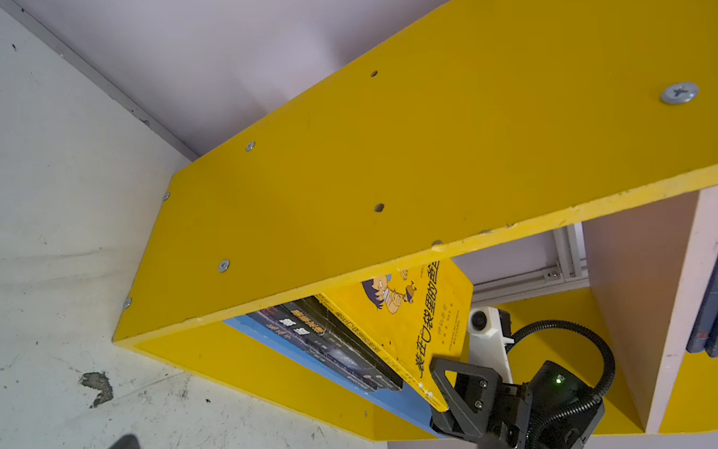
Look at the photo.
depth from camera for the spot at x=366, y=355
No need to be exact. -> approximately 33 cm
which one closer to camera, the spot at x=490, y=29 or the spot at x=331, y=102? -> the spot at x=490, y=29
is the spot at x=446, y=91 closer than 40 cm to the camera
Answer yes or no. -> yes
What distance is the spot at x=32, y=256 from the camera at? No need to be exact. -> approximately 26 cm
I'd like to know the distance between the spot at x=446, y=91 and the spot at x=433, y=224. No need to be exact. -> approximately 9 cm
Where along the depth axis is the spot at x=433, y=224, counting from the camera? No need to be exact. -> approximately 19 cm
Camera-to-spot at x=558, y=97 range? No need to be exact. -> approximately 19 cm
